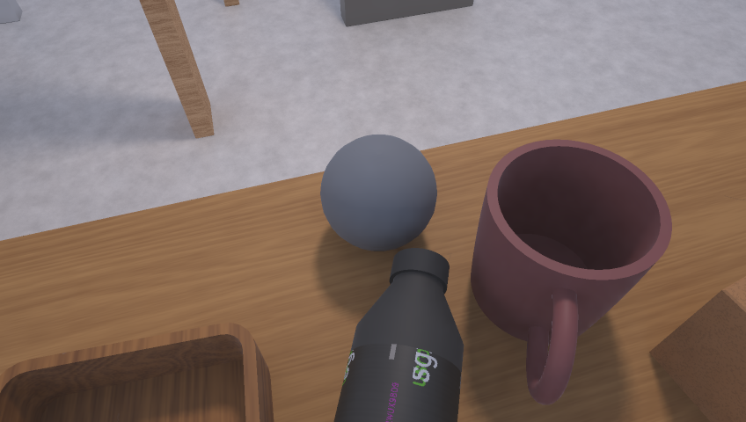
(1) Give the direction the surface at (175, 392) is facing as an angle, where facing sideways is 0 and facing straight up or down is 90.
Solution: ~90 deg
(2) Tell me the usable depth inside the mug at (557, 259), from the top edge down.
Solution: ~71 mm
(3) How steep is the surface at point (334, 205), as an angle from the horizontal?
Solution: ~67 deg
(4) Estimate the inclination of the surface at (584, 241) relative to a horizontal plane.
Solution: ~86 deg
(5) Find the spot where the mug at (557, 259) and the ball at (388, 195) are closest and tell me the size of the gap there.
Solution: ~26 mm
